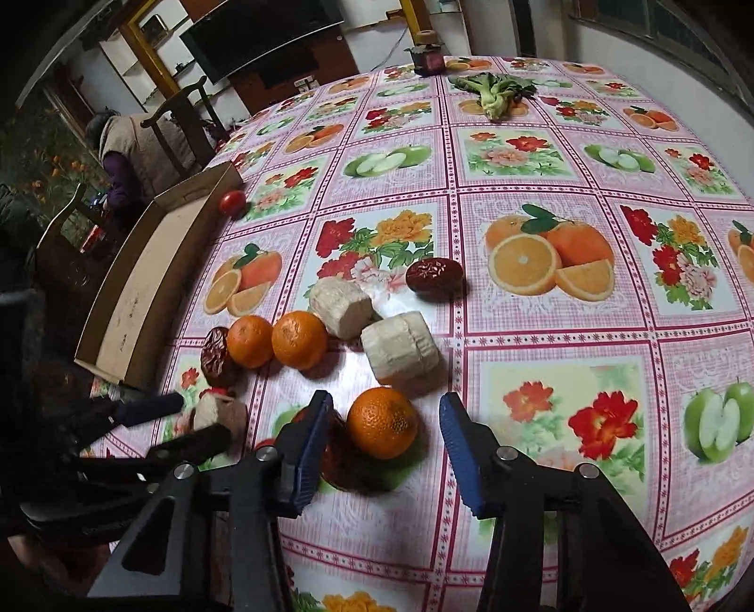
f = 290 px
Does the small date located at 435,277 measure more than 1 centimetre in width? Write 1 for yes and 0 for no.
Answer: 1
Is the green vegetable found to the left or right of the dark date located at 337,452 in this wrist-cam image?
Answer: right
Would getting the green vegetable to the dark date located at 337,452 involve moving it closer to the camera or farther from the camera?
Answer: closer
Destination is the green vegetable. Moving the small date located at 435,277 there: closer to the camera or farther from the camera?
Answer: farther
